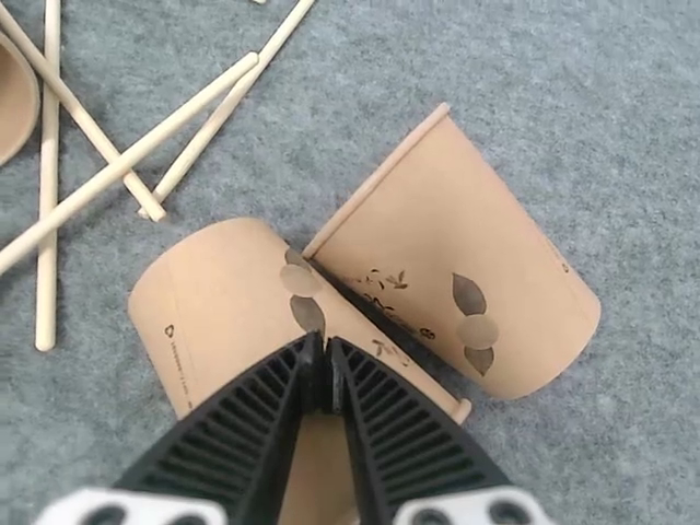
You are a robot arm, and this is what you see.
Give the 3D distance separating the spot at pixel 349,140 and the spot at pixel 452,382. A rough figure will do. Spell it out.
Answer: twelve centimetres
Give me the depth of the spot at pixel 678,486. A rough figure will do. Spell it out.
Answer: twenty-one centimetres
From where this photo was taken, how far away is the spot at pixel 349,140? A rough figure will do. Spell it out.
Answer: twenty-three centimetres
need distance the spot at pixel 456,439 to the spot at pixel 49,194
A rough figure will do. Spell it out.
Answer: seventeen centimetres
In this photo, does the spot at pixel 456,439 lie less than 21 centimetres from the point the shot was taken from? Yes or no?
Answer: yes
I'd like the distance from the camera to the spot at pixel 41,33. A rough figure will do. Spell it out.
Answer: twenty-one centimetres
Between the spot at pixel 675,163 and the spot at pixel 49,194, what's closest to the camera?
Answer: the spot at pixel 49,194
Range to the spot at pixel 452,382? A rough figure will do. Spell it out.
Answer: twenty centimetres
